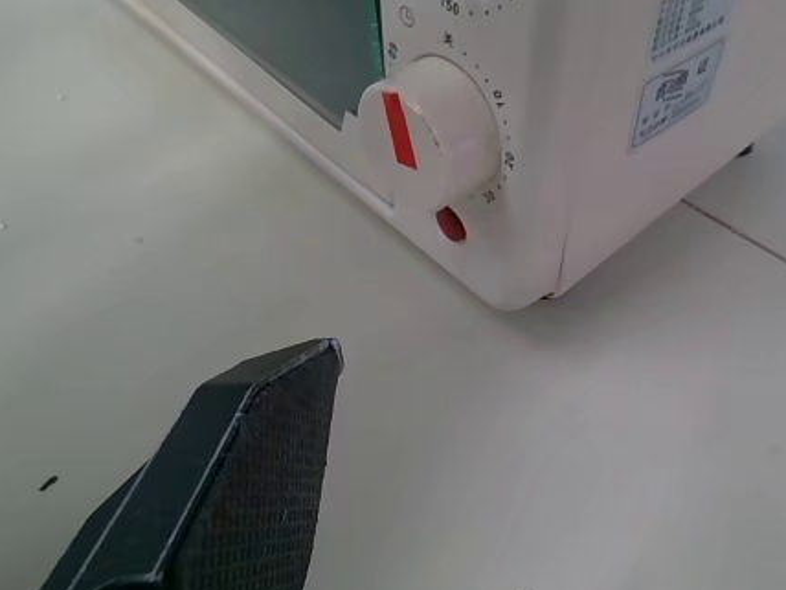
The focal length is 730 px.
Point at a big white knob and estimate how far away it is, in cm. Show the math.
Position in the image: (428, 124)
Edges: (397, 73), (464, 196)
Size in the image = sqrt((464 - 397)**2 + (196 - 73)**2) = 140 px
Actual size ~ 3.5 cm
Depth = focal length * actual size / size in the image = 730 * 3.5 / 140 = 18.2 cm
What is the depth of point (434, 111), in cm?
17.7
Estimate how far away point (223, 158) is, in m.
0.300
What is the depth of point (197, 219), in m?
0.279
